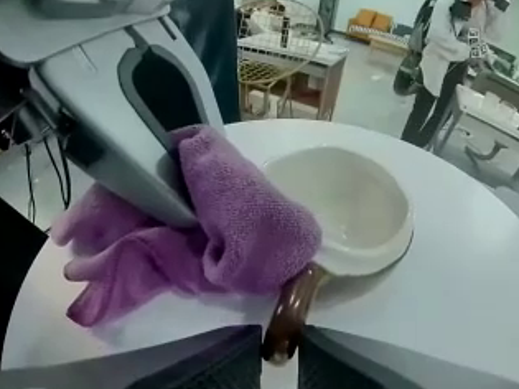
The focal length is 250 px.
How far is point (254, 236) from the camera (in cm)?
9.8
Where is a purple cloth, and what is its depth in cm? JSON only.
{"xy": [252, 241], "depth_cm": 9.9}
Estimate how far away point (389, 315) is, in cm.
16.6
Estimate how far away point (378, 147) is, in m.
0.319
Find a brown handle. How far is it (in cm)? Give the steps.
Position in the image: (295, 299)
Opposite edges: (272, 361), (312, 263)
Size in the image = sqrt((312 - 272)^2 + (361 - 263)^2) = 106 px
Physical size: about 4.3 cm
Distance = focal length * physical size / size in the image = 250 * 4.3 / 106 = 10.1 cm
